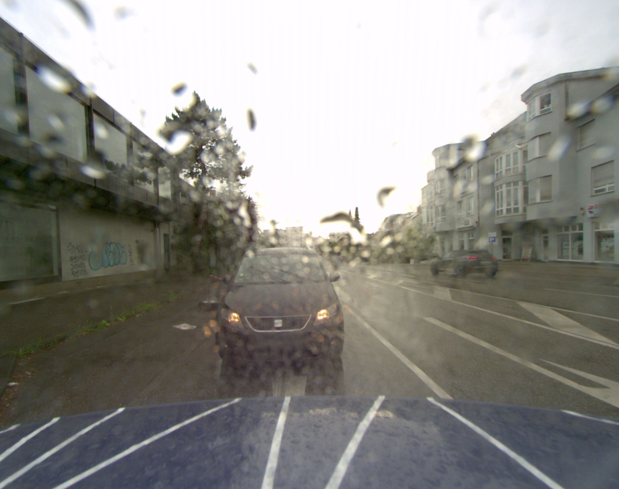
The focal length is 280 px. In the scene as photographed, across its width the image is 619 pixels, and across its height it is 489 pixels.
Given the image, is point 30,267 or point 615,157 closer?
point 30,267

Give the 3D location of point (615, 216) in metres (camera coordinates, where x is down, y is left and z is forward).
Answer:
(-1.48, -16.62, 16.61)

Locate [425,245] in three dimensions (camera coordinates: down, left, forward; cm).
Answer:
(25, -1600, 4009)

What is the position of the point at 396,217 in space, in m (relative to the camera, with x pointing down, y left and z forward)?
(-6.93, -22.87, 76.72)

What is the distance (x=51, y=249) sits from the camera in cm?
919

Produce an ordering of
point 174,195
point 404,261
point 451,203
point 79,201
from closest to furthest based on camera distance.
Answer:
point 79,201
point 174,195
point 451,203
point 404,261

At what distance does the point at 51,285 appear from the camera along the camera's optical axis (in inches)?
347

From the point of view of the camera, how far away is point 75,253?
10.0 meters

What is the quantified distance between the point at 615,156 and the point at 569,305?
14246 millimetres

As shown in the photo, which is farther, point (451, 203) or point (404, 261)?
point (404, 261)

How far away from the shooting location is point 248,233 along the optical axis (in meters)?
30.0

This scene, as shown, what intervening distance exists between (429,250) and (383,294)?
31838mm

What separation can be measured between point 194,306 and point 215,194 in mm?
24679

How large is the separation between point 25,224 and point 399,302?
547 inches

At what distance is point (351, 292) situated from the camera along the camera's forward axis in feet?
38.4

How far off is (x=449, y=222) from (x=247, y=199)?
70.4ft

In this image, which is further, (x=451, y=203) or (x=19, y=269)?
(x=451, y=203)

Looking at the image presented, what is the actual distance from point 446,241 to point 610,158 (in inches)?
662

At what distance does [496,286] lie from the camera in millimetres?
12635

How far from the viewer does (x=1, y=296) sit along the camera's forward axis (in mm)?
7204

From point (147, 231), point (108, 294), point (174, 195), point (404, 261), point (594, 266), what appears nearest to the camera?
point (108, 294)

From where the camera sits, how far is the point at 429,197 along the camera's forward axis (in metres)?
33.6

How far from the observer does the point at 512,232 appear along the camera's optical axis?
2444cm
